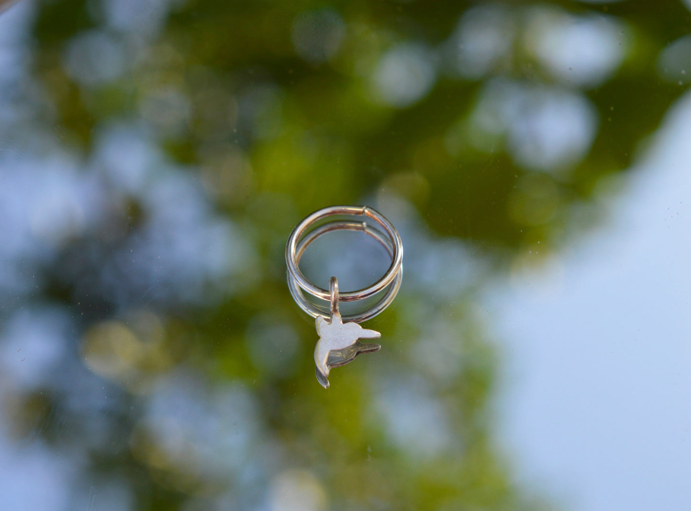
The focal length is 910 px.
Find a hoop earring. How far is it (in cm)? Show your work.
Location: (335, 327)
Edge pixels: (327, 388), (347, 206)
Size in pixels = √((347 − 327)² + (388 − 206)²) = 183 px
Real size ≈ 1.9 cm
Depth = focal length × real size ÷ size in pixels = 910 × 1.9 ÷ 183 = 9.4 cm
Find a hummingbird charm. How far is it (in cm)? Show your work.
Location: (339, 339)
Edge pixels: (328, 387), (335, 277)
Size in pixels = √((335 − 328)² + (387 − 277)²) = 110 px
Real size ≈ 1.1 cm
Depth = focal length × real size ÷ size in pixels = 910 × 1.1 ÷ 110 = 9.1 cm
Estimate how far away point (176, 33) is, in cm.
11.9
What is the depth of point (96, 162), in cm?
11.0
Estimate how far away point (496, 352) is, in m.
0.097
